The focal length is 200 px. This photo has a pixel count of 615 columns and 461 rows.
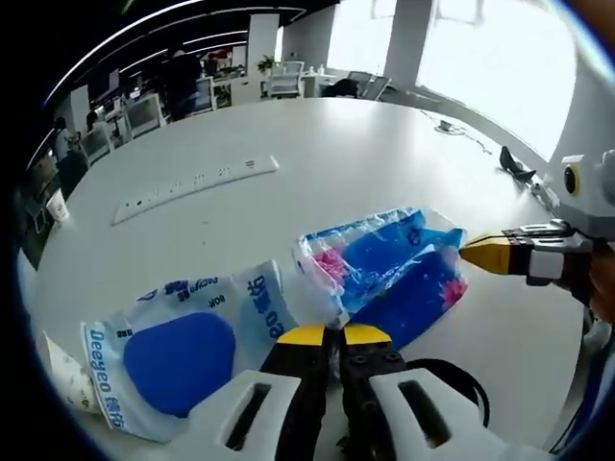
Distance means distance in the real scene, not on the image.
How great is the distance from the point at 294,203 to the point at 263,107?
57.1cm

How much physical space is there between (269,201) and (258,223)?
38mm

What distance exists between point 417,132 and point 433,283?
1.921ft

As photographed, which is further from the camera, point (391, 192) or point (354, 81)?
point (354, 81)

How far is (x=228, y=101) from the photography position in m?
2.143

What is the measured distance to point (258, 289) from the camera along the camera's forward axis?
0.140 metres

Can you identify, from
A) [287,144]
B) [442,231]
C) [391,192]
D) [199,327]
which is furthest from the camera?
[287,144]

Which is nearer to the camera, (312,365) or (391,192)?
(312,365)

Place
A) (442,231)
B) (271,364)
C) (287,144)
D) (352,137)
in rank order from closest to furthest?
1. (271,364)
2. (442,231)
3. (287,144)
4. (352,137)

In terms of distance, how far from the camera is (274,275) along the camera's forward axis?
5.58 inches

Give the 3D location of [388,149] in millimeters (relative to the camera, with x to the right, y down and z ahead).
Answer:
(131, -184, 386)

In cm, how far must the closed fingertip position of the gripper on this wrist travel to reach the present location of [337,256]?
4.2

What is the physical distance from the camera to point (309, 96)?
8.105 feet

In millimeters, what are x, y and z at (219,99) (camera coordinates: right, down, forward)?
(-1475, -1900, 2047)

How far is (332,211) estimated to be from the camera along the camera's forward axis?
0.766 ft

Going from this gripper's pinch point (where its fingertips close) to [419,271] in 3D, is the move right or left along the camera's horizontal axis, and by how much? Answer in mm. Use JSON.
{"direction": "right", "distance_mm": 71}

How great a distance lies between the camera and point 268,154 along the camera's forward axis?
0.322 meters

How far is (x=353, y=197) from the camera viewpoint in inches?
10.07

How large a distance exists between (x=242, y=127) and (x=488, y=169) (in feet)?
2.340

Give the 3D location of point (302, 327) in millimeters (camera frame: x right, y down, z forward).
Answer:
(-13, 49, 101)

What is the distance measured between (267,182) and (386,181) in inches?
6.84

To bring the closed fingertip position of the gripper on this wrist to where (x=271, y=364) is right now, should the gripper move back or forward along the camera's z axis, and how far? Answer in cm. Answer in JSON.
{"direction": "back", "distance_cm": 5.7}

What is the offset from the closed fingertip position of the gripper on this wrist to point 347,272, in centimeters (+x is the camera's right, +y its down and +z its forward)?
(1.7, -2.7, 1.1)

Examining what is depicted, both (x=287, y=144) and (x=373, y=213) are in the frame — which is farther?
(x=287, y=144)

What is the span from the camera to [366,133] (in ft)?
1.443

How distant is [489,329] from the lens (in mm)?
141

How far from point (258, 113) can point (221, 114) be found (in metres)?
0.152
